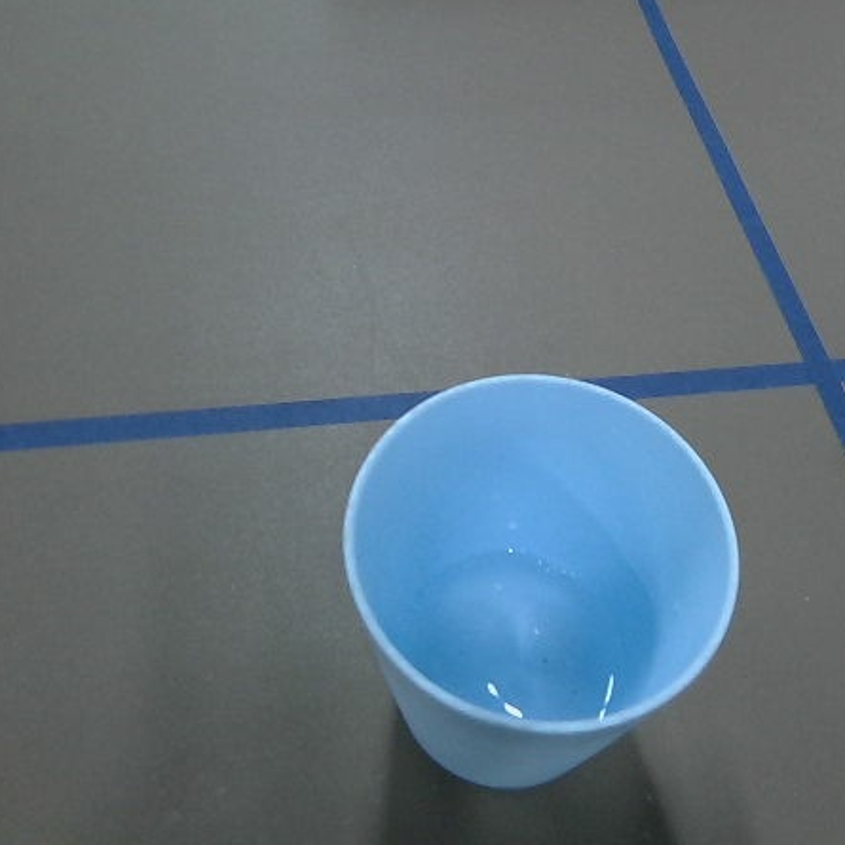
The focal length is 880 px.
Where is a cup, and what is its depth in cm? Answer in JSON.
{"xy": [540, 542], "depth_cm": 23.8}
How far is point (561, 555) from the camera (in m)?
0.24
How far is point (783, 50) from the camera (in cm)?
44.4
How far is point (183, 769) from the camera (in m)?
0.21
